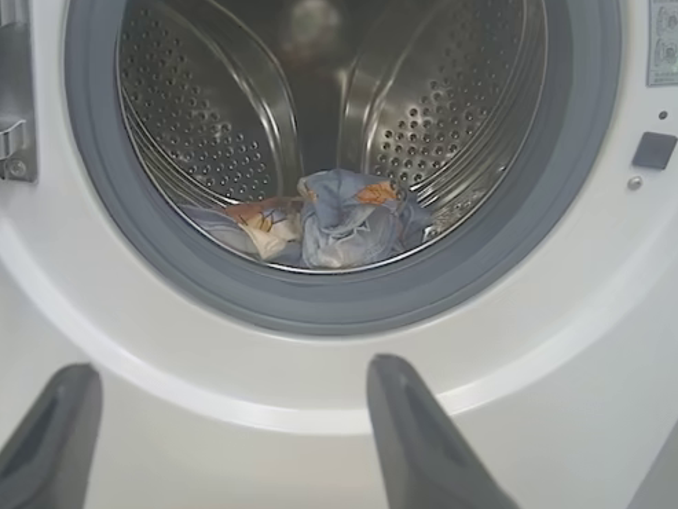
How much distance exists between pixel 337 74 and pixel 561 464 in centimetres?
41.5

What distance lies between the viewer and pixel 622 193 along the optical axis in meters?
0.44

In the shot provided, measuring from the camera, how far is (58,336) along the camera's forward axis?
1.405ft

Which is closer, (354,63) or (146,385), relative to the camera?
(146,385)

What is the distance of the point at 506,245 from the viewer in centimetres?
44.7

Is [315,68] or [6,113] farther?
[315,68]

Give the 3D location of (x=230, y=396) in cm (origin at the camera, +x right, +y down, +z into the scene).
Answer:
(-7.9, 10.5, 48.5)

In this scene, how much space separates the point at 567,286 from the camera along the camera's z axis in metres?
0.47

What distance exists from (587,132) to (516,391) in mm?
182

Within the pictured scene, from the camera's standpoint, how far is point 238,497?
51.1cm

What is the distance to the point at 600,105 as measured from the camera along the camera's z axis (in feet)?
1.33

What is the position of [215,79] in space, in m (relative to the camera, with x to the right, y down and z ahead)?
(-0.120, -0.170, 0.642)

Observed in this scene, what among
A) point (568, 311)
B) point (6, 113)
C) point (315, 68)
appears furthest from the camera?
point (315, 68)

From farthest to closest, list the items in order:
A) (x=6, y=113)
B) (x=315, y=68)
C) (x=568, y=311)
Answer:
1. (x=315, y=68)
2. (x=568, y=311)
3. (x=6, y=113)

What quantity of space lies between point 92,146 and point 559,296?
1.039 feet

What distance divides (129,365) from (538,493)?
0.32 m

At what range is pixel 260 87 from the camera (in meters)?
0.67

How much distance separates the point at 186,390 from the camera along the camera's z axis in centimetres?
47.3

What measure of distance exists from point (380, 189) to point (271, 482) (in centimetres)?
23.9

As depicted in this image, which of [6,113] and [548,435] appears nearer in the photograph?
[6,113]

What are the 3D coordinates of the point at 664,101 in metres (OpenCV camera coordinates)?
(0.187, -0.088, 0.409)

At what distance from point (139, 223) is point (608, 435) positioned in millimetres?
364

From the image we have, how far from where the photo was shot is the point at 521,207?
0.44 meters
